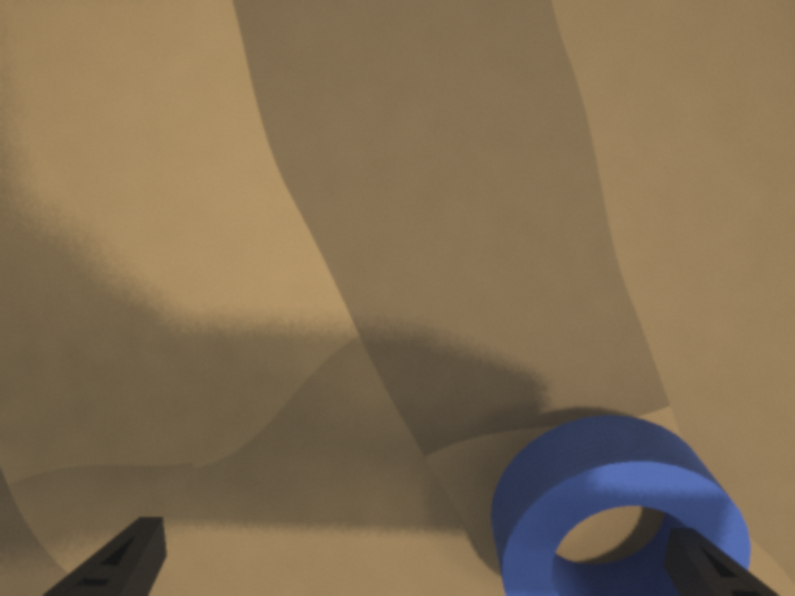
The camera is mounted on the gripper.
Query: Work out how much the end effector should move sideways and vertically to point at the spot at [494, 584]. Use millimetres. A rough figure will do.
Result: right 21 mm, down 30 mm
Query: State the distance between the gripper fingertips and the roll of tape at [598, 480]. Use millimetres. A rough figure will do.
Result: 40 mm
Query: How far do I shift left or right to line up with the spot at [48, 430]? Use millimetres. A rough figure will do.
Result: left 87 mm
